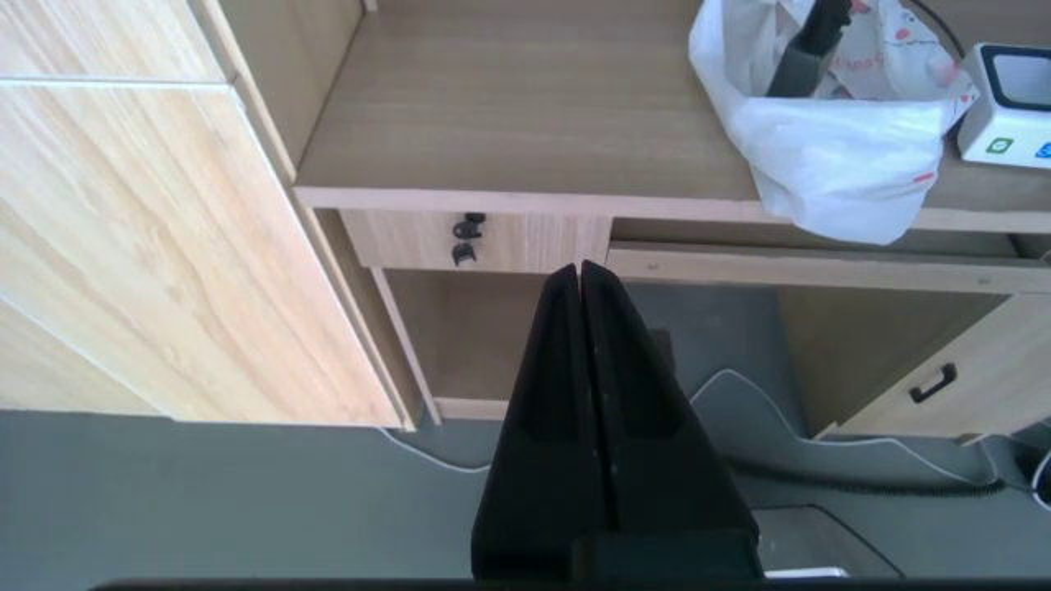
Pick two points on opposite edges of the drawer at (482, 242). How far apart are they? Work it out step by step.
True size ~ 29.5 cm
Edge pixels: (351, 239), (606, 245)
Size in pixels = sqrt((606 - 351)**2 + (245 - 239)**2) = 255 px
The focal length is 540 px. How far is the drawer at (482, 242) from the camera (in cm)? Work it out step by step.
Depth = focal length * true size / size in pixels = 540 * 29.5 / 255 = 62.5 cm
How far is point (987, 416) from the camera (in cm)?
95.9
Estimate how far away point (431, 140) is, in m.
0.572
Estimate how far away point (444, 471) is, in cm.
110.2
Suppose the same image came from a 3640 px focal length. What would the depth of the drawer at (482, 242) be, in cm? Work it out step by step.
Depth = focal length * true size / size in pixels = 3640 * 29.5 / 255 = 421.1 cm
